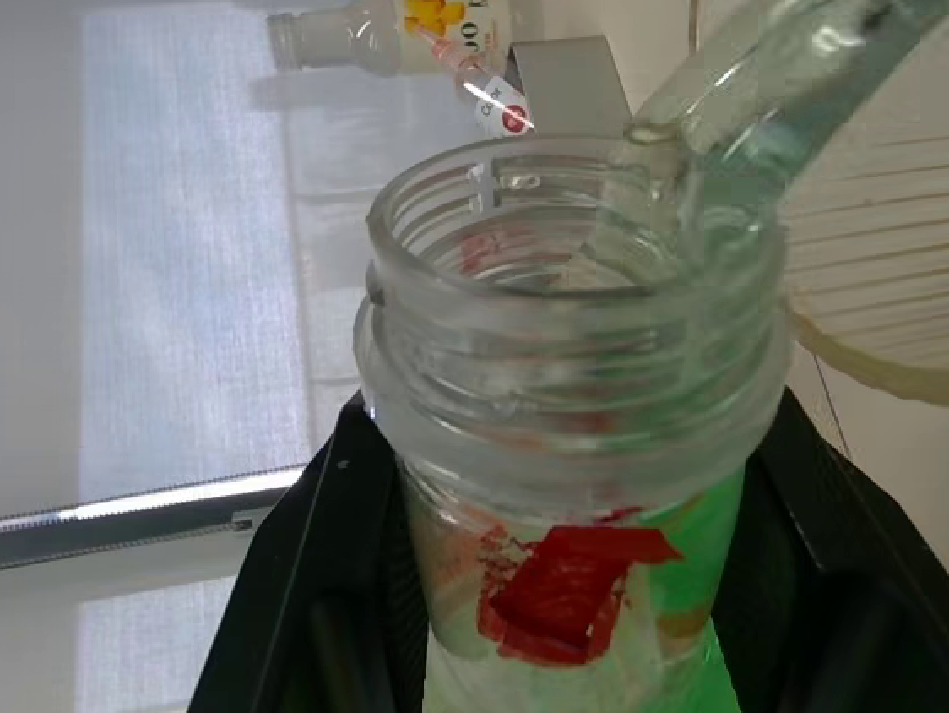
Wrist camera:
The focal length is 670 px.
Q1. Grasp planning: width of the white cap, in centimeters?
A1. 3.6 cm

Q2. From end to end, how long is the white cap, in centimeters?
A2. 5.8 cm

